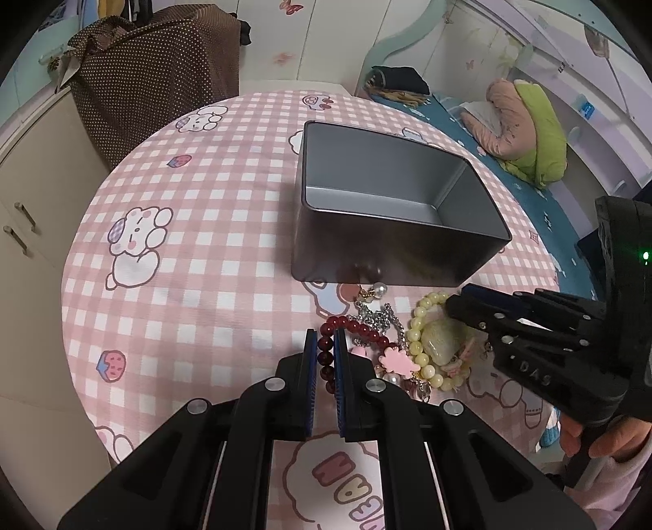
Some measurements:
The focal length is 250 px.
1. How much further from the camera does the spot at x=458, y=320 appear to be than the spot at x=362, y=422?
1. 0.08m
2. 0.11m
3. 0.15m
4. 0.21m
2.
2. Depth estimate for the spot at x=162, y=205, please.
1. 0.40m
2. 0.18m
2.
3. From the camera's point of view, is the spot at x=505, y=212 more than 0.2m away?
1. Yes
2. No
1.
